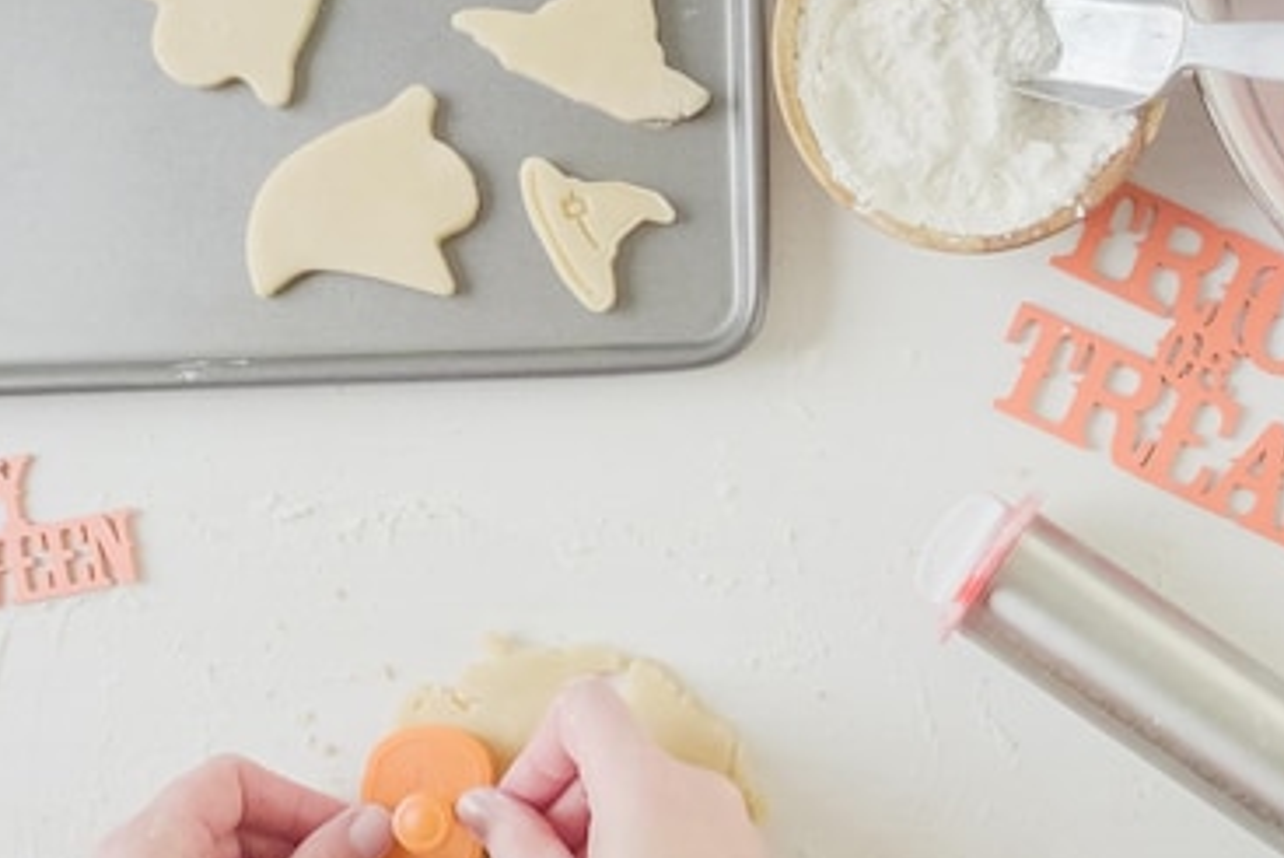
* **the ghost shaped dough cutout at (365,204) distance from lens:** 953 mm
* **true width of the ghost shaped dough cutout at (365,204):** 55 mm
